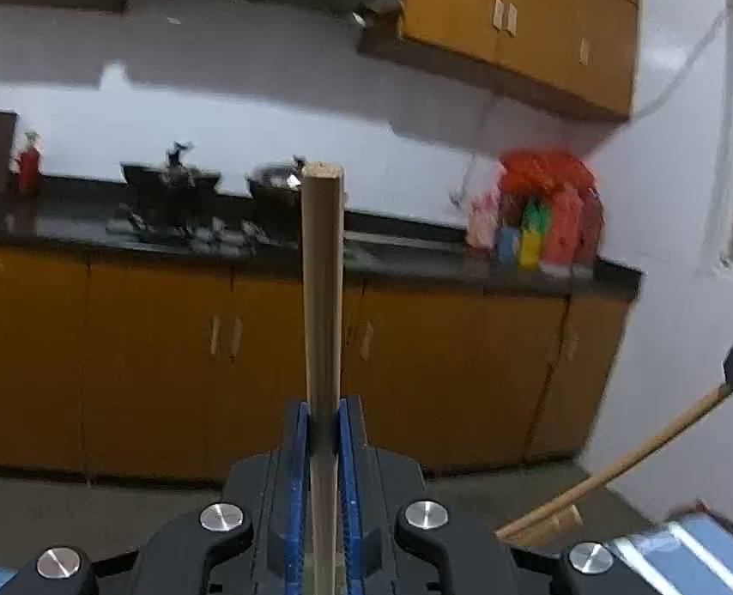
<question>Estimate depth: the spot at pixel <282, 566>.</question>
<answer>From the viewpoint of this photo, the spot at pixel <282, 566> is 0.07 metres away.</answer>
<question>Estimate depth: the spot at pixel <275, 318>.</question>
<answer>From the viewpoint of this photo, the spot at pixel <275, 318> is 1.43 metres away.</answer>
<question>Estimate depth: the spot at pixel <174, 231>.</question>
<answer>From the viewpoint of this photo, the spot at pixel <174, 231> is 1.43 metres away.</answer>
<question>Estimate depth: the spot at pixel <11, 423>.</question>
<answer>From the viewpoint of this photo, the spot at pixel <11, 423> is 1.23 metres away.</answer>
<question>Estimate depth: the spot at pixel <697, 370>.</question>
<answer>From the viewpoint of this photo, the spot at pixel <697, 370> is 1.66 metres away.</answer>
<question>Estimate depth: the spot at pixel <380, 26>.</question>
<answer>From the viewpoint of this photo, the spot at pixel <380, 26> is 1.70 metres away.</answer>
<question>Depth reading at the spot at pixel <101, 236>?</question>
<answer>In camera coordinates, the spot at pixel <101, 236> has a depth of 1.26 metres.</answer>
